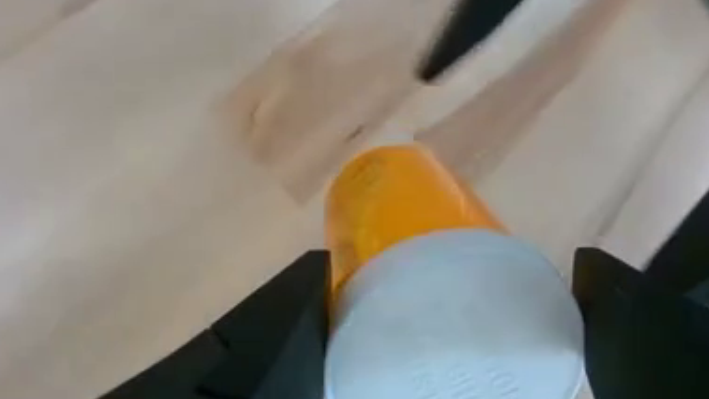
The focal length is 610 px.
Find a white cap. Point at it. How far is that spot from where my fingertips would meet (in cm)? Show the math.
Where the fingertips would meet: pixel (470, 286), depth ≈ 10.9 cm
White cap: pixel (457, 339), depth ≈ 9.2 cm
Forward = object depth − fingertip depth = 9.2 − 10.9 = -1.7 cm
Right of the fingertips ≈ -0.4 cm
Down from the fingertips ≈ 0.5 cm
Total distance = √(forward² + right² + down²) = √((-1.7)² + (-0.4)² + 0.5²) = 1.8 cm
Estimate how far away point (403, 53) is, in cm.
22.2
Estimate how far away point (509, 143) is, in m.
0.240
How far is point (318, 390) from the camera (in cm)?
9.0
